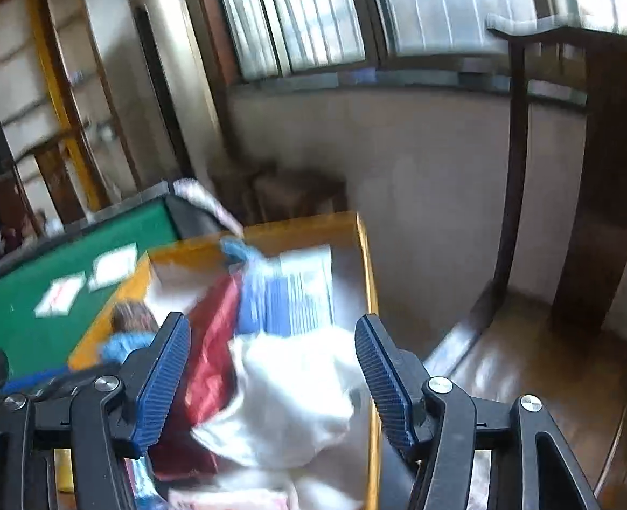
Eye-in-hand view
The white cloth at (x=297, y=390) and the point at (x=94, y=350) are 197 mm apart.
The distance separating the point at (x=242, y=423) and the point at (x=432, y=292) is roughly 1035 mm.
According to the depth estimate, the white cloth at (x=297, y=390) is 144 mm from the camera.
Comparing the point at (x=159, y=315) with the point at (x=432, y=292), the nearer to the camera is the point at (x=159, y=315).
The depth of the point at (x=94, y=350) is 229 mm.
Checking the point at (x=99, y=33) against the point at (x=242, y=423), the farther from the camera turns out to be the point at (x=99, y=33).
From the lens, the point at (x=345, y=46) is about 1168 mm away.
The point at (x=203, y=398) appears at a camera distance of 158 mm.
